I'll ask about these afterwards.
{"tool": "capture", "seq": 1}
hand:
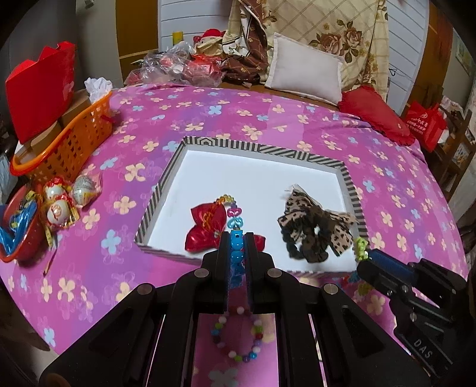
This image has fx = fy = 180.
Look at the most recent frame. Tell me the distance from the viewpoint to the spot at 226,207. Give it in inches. 11.1 inches
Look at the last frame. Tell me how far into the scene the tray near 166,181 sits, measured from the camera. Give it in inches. 11.2 inches
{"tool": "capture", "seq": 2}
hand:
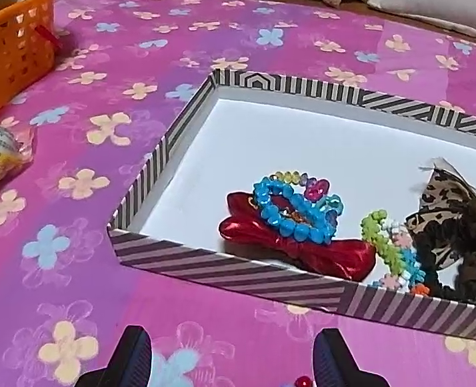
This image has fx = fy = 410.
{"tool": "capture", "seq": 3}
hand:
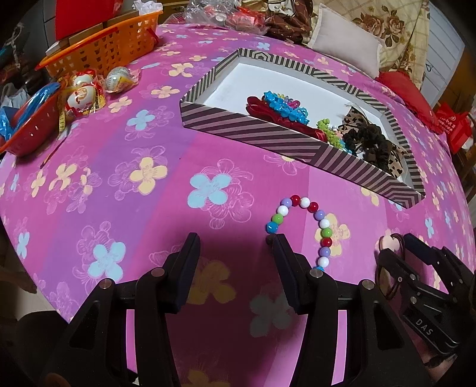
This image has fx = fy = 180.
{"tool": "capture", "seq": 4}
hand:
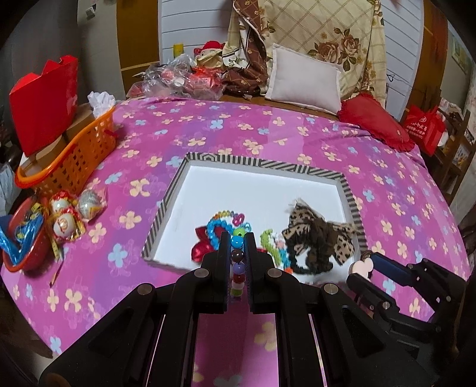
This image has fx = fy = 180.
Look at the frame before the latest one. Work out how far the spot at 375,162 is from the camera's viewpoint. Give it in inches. 7.1 inches
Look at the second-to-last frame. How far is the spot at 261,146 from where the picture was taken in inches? 7.3 inches
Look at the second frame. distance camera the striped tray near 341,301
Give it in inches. 8.9 inches
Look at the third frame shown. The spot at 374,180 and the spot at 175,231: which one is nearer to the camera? the spot at 175,231
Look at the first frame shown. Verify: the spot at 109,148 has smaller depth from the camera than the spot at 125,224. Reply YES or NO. NO
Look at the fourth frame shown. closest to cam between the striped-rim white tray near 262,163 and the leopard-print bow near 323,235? the leopard-print bow
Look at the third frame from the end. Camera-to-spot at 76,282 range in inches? 10.0 inches
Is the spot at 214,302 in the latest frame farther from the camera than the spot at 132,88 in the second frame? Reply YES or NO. NO
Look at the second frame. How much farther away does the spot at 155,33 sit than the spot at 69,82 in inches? 4.2 inches
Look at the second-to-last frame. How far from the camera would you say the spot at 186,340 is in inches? 3.9 inches
